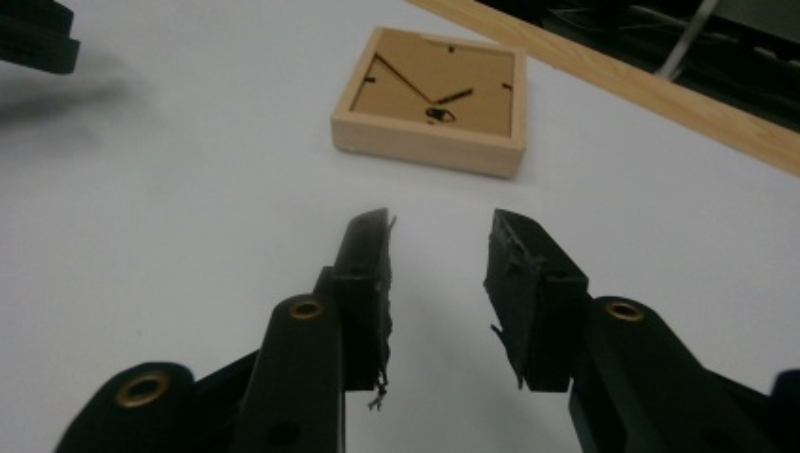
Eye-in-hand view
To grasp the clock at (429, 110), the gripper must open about 4.7 inches.
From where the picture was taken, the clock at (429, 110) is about 10.5 inches away.
